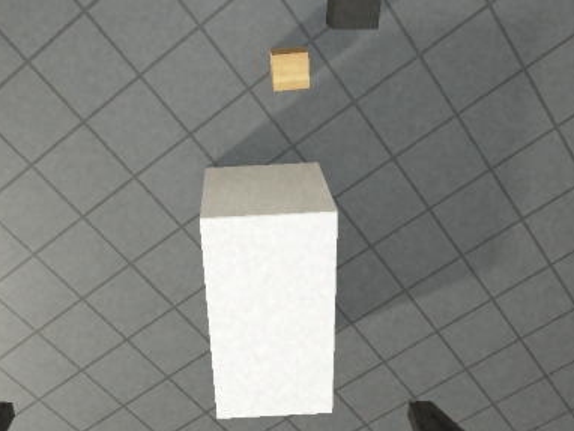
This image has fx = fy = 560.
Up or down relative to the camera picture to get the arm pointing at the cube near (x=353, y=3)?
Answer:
Up
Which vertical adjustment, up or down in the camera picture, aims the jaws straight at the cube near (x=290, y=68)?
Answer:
Up
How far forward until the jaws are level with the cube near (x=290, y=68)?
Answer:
10.3 inches
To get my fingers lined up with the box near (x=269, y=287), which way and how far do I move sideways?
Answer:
0.9 inches right
